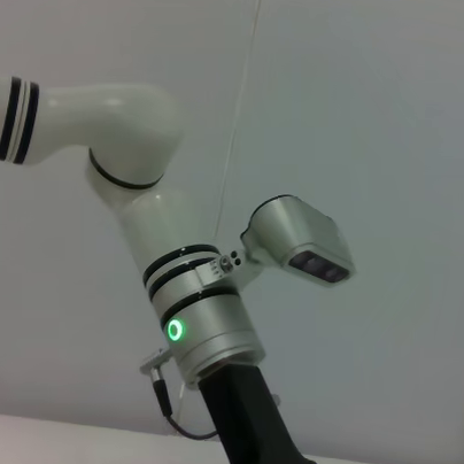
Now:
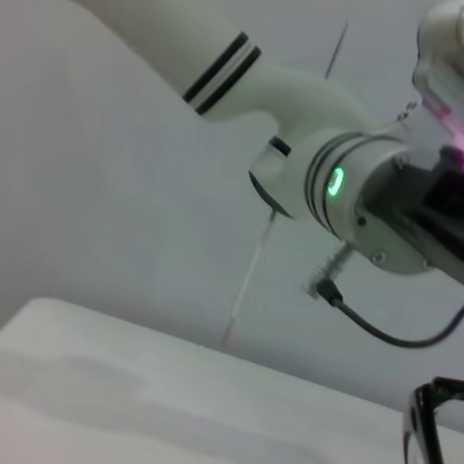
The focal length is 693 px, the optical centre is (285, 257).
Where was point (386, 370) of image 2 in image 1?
[342, 422]
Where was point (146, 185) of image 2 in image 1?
[72, 280]
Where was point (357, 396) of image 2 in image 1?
[319, 455]
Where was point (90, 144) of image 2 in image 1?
[9, 249]
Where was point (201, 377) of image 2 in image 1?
[158, 463]
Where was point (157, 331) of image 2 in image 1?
[106, 426]
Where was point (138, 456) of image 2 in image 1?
out of view
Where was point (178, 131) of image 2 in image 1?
[97, 222]
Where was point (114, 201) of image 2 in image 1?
[42, 302]
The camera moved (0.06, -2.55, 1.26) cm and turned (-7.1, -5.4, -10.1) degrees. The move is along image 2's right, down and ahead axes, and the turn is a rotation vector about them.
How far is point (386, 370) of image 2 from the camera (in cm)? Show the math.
In image 1: (342, 422)
Lens distortion: small
With the camera's turn undone = (342, 422) rotated by (7.1, 5.4, 10.1) degrees = (384, 348)
Disparity in y = 348 − 370 = -22 px
Pixels from centre = 348 − 257 = 91 px
Depth = (focal length × move down − pixels from centre × move ahead) / disparity = (693 × (-2.55) − 91 × 1.26) / (-22) = (-1767.15 − 114.66) / (-22) = -1881.81 / (-22) = 85.5 cm
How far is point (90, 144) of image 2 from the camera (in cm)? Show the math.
In image 1: (9, 249)
Lens distortion: small
With the camera's turn undone = (9, 249) rotated by (7.1, 5.4, 10.1) degrees = (92, 123)
Disparity in y = 123 − 144 = -21 px
Pixels from centre = 123 − 257 = -134 px
Depth = (focal length × move down − pixels from centre × move ahead) / disparity = (693 × (-2.55) − (-134) × 1.26) / (-21) = (-1767.15 − (-168.84)) / (-21) = -1598.31 / (-21) = 76.1 cm
